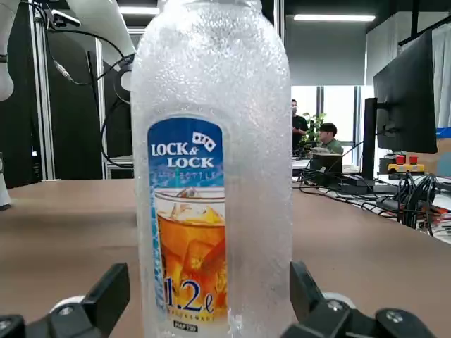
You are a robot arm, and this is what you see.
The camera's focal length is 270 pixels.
Tell me the sideways offset of the bottle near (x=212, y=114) relative to the end effector. Right by 0.3 cm.
wrist view, how much up or down to line the jaws with the bottle? Up by 8.2 cm.
